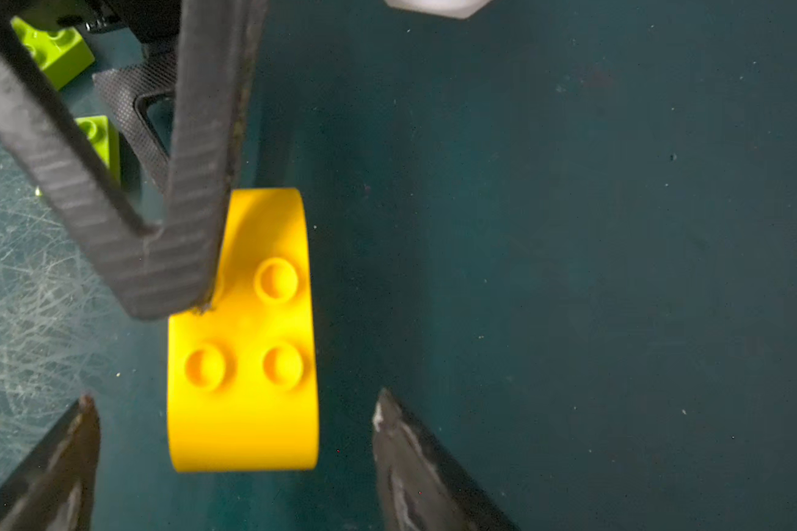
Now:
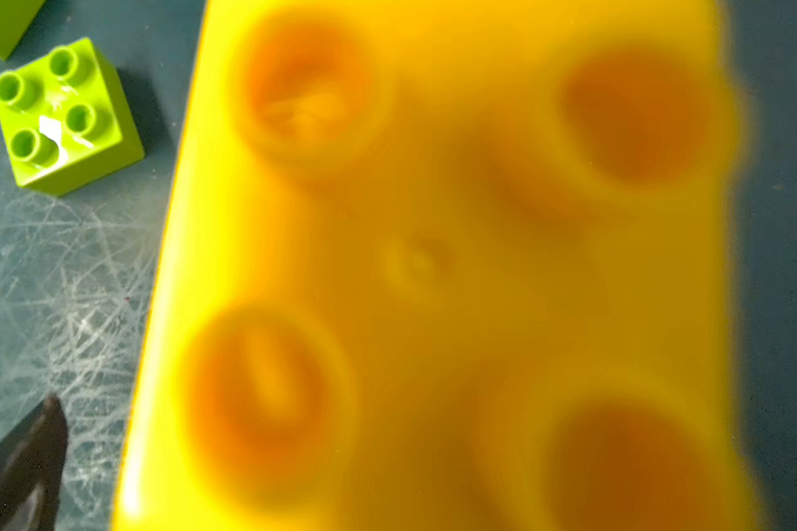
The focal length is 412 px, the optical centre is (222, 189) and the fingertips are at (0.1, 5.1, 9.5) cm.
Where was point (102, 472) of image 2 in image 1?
[33, 391]
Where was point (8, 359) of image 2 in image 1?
out of view
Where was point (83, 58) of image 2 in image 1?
[99, 128]
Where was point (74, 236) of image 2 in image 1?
[58, 234]
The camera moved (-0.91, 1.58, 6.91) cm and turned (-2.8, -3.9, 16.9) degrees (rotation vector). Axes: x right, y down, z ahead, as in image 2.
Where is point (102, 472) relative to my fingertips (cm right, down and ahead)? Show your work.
In image 1: (33, 391)
Lens distortion: small
Without the rotation = (33, 391) rotated by (2.8, 3.9, -16.9) degrees = (130, 402)
Shift in y = 402 - 472 = -70 px
Pixels from centre = 402 - 189 = 213 px
Depth = (focal length × move down - pixels from centre × move ahead) / shift = (412 × 1.58 - 213 × 6.91) / (-70) = (650.96 - 1471.83) / (-70) = -820.87 / (-70) = 11.7 cm
Right of the camera ≈ -3.4 cm
Down from the camera ≈ 7.5 cm
From the fingertips = (right, down, depth) - fingertips = (-3.4, 7.5, 11.7) - (0.1, 5.1, 9.5) = (-3.5, 2.4, 2.2) cm
Between the fingers? no
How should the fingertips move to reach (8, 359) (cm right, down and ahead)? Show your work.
In image 1: out of view, so can't triangulate
Depth by eye ≈ 12.7 cm
Right of the camera ≈ -6.6 cm
Down from the camera ≈ 4.9 cm
From the fingertips = (right, down, depth) - fingertips = (-6.6, 4.9, 12.7) - (0.1, 5.1, 9.5) = (-6.7, -0.2, 3.2) cm
Between the fingers? no
